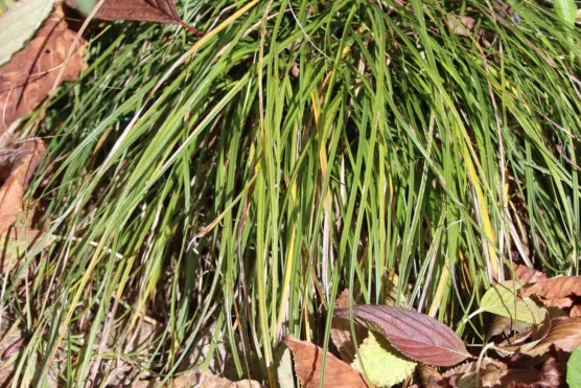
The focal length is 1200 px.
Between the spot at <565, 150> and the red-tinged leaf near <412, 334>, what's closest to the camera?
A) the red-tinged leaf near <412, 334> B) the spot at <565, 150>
A)
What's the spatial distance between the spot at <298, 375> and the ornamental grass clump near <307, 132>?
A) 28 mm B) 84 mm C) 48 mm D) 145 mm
D)
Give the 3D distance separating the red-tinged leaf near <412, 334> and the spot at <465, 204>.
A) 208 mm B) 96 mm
B)
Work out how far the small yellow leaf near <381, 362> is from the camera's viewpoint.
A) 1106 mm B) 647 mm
B)
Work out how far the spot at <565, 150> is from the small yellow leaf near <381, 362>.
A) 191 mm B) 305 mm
A)
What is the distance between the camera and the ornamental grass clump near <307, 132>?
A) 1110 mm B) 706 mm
B)
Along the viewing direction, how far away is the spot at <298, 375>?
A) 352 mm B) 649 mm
B)
